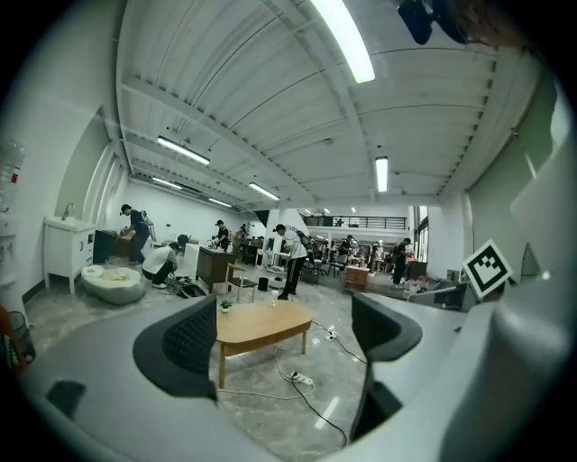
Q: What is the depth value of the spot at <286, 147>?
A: 2.29 m
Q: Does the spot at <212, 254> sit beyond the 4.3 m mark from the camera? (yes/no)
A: No
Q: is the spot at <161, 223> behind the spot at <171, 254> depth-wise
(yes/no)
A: Yes
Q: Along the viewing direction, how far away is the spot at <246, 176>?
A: 3.67 m
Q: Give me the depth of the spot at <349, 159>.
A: 2.29 m
